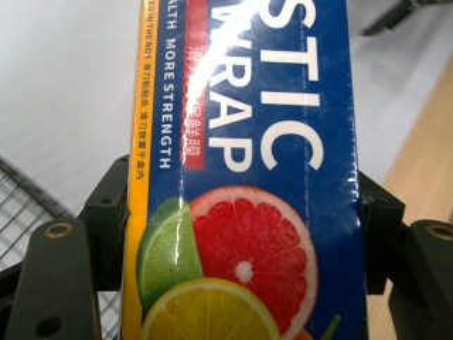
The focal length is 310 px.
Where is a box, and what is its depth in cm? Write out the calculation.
Pixel: (251, 142)
Edges: (130, 169), (356, 169)
Size in pixels = 356 - 130 = 226 px
True size ≈ 5.3 cm
Distance = focal length × true size / size in pixels = 310 × 5.3 / 226 = 7.3 cm
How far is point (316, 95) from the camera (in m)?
0.08
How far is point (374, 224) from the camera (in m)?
0.07
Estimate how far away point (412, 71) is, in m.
0.29
